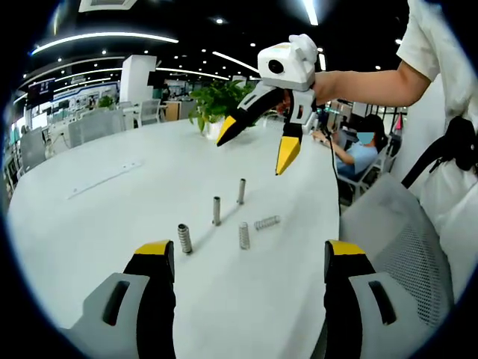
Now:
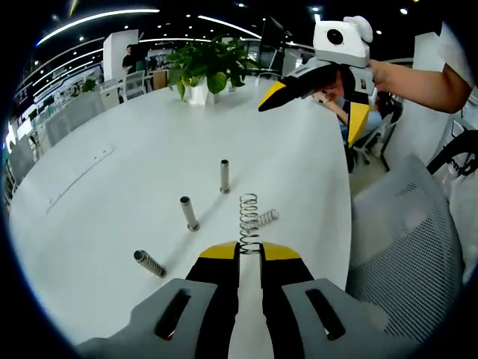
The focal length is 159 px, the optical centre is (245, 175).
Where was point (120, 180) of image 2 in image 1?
[152, 187]
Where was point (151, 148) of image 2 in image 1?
[178, 168]
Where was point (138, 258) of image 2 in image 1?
[181, 228]
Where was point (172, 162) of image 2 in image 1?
[198, 180]
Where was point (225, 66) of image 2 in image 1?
hidden
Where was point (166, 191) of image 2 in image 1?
[194, 199]
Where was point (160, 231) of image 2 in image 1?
[189, 225]
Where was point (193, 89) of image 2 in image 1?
[211, 125]
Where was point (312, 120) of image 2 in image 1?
[312, 157]
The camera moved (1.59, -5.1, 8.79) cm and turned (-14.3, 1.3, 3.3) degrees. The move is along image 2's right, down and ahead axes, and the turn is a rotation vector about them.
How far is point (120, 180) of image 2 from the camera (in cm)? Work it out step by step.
In image 1: (152, 187)
Lens distortion: too large to triangulate
Depth by eye ≈ 24.9 cm
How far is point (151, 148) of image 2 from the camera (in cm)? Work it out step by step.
In image 1: (178, 168)
Lens distortion: too large to triangulate
Depth by eye ≈ 33.9 cm
